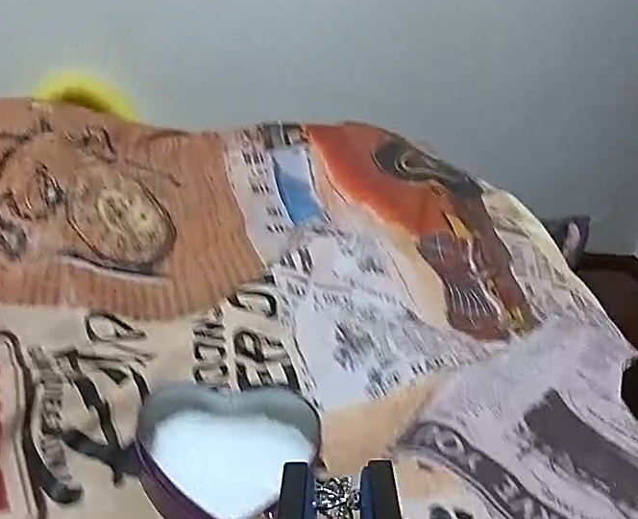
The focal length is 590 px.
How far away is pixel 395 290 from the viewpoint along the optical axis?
53.2 cm

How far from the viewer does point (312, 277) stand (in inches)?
19.83

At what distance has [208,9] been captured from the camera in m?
1.307

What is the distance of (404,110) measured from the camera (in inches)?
62.91

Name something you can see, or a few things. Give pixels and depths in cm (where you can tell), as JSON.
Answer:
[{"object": "bedspread", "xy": [532, 406], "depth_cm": 35.8}, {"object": "small silver flower charm", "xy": [337, 499]}, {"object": "heart-shaped box", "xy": [230, 458], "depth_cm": 29.5}]

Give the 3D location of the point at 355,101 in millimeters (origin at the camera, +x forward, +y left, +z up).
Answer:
(1542, -93, 425)

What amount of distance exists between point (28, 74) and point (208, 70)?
0.443m

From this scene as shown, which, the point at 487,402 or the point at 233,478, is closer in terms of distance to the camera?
the point at 233,478

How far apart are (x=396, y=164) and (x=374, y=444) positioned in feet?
1.758

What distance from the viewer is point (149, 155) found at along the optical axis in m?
0.734

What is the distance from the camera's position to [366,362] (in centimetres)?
40.3

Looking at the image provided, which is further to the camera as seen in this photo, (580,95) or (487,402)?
(580,95)

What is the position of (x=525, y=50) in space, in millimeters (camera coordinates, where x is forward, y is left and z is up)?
(1597, -596, 631)

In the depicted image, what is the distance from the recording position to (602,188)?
195.7 centimetres

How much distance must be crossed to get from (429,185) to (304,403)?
498 millimetres

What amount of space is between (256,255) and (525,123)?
136.4 cm

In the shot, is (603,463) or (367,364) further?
(367,364)

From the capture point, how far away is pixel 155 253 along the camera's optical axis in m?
0.597
